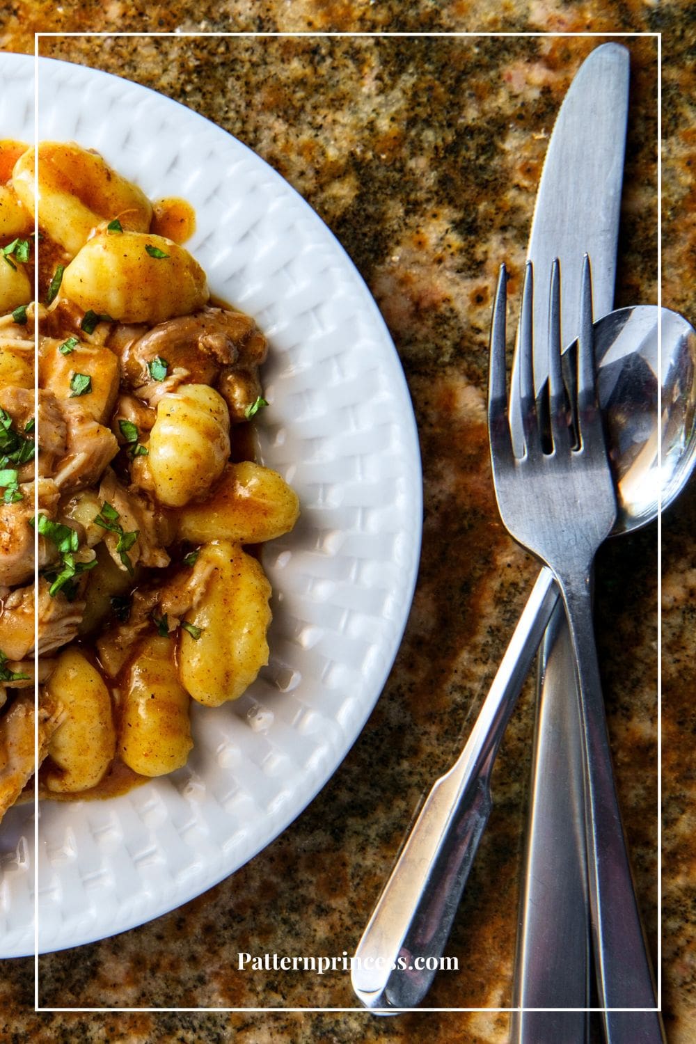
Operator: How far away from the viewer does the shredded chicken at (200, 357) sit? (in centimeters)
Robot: 27.9 centimetres
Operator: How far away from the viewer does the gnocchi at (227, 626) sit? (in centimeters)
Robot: 27.2 centimetres
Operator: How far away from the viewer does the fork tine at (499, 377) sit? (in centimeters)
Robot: 28.5 centimetres
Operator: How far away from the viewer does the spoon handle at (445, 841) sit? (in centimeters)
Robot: 29.0 centimetres
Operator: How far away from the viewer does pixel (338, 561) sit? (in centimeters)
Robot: 28.7 centimetres
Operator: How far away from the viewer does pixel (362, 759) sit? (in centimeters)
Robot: 30.6 centimetres
